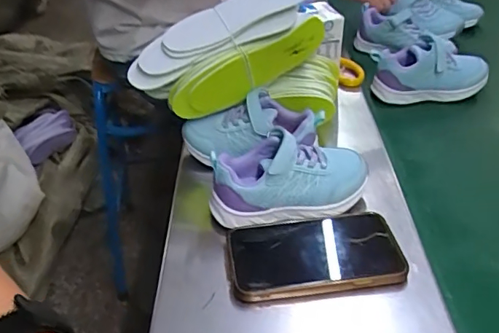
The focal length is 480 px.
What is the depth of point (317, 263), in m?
0.433
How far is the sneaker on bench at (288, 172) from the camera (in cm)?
48.6
